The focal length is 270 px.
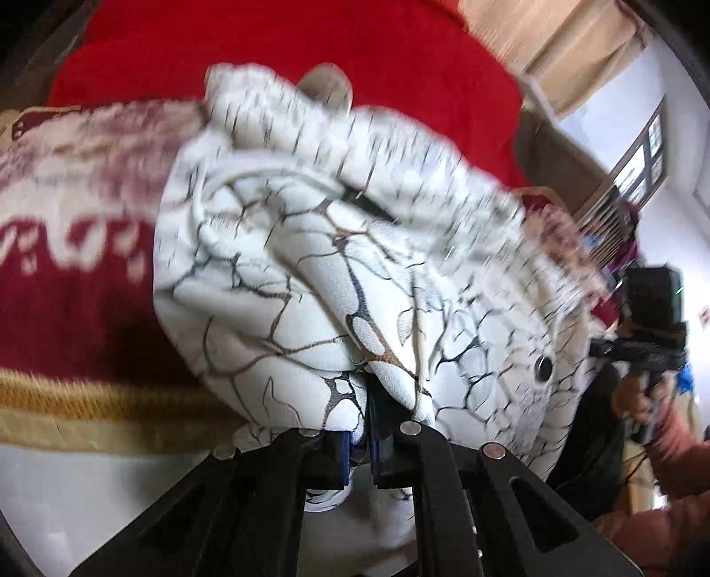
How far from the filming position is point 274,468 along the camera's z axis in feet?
0.191

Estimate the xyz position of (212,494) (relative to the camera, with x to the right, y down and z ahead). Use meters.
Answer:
(-0.035, 0.047, 0.048)

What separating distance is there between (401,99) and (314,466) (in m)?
0.629

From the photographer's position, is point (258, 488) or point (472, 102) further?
point (472, 102)

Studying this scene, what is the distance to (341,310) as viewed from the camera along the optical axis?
8.9cm

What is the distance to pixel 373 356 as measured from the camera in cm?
8.6

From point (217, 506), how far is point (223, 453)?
1.9cm

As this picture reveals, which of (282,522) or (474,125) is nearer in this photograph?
(282,522)

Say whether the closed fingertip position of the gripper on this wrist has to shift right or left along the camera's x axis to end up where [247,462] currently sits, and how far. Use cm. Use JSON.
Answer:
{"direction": "left", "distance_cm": 2.8}

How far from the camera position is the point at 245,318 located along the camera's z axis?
0.279 feet

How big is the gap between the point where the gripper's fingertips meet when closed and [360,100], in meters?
0.523

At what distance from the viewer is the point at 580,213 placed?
0.729 m

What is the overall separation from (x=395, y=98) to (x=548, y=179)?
0.779m

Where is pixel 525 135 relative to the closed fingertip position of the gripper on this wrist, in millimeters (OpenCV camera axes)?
(725, -749, 681)

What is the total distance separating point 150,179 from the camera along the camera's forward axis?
0.485 feet

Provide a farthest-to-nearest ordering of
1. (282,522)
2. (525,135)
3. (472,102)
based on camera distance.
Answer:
(525,135), (472,102), (282,522)

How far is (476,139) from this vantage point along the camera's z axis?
55.9 cm

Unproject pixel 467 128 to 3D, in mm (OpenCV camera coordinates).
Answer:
(285, -442, 537)

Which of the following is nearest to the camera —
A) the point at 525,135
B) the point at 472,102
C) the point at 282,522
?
the point at 282,522

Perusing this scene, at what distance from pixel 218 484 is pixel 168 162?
0.763 feet

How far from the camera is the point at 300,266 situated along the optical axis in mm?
96

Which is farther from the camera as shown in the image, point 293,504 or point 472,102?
point 472,102

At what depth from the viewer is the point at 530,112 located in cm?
75.4

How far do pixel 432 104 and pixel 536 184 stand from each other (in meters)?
0.666

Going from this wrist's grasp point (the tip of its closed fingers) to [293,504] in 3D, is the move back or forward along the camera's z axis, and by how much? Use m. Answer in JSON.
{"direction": "back", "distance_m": 0.082}

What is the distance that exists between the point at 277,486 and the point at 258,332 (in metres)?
0.048

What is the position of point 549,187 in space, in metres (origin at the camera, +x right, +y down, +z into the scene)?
(0.780, -0.465, 0.803)
